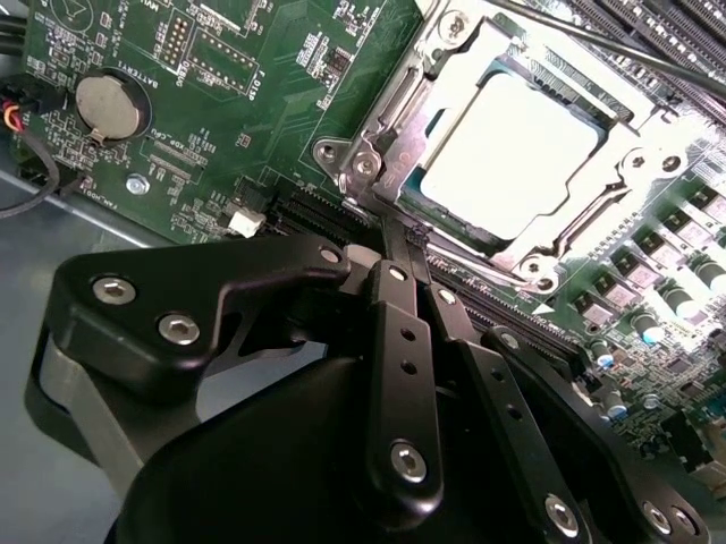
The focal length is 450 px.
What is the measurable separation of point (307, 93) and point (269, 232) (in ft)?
0.15

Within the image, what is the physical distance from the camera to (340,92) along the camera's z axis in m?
0.14

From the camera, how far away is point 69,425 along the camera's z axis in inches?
3.00

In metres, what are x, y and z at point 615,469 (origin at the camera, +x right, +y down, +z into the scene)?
(0.048, 0.038, 0.083)

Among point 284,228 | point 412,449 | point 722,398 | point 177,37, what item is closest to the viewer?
point 412,449

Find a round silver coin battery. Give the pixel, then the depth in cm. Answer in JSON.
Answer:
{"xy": [110, 103], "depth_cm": 13.8}

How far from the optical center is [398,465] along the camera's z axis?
62 millimetres

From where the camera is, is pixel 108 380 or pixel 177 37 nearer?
pixel 108 380

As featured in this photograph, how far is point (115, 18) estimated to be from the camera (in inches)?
5.14

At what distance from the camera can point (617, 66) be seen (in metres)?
0.13

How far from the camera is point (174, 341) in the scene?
0.07 metres

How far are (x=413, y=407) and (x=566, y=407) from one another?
46 millimetres

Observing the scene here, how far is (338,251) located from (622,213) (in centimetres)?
10.0

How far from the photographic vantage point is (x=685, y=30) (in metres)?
0.12

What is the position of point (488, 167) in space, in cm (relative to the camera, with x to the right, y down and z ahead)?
(3.9, -3.2, 13.8)

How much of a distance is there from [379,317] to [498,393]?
28 mm

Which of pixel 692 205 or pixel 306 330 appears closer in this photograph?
pixel 306 330

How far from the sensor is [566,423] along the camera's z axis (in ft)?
0.32
